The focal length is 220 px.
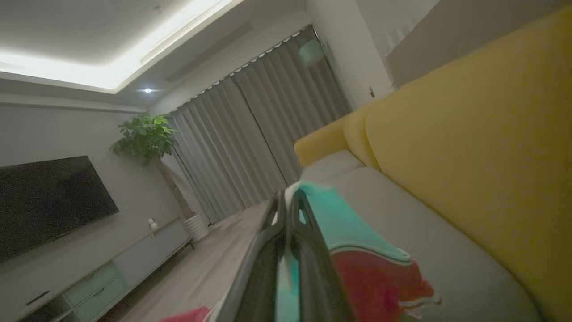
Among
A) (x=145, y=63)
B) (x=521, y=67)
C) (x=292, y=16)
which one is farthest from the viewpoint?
(x=292, y=16)

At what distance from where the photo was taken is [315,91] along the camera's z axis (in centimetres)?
345.3

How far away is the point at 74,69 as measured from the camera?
2.569 metres

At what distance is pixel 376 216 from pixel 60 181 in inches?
112.90

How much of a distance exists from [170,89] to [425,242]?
167.29 inches

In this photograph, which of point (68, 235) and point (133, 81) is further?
point (133, 81)

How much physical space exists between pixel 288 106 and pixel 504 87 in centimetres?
342.3

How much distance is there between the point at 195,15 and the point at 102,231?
2.746 meters

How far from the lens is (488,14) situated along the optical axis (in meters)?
0.608

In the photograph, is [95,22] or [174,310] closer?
[174,310]

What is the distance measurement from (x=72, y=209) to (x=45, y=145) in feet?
2.458

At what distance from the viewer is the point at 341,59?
2496 mm

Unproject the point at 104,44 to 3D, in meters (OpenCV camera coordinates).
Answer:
(-2.140, -1.589, 2.490)

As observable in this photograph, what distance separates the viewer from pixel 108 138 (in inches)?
112.99

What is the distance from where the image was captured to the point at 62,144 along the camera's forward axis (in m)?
2.305

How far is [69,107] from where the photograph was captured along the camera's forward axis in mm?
2519

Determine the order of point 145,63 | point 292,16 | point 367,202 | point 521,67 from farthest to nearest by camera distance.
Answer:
point 292,16 → point 145,63 → point 367,202 → point 521,67

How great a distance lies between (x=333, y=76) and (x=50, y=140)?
3.608 meters

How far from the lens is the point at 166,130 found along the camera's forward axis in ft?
10.415

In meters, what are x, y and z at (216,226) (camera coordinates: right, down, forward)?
(-1.177, 0.807, 3.728)

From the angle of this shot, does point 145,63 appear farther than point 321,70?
No

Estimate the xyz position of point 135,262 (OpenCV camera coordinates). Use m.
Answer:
(-1.502, 0.833, 2.150)

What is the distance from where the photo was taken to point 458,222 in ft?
1.756
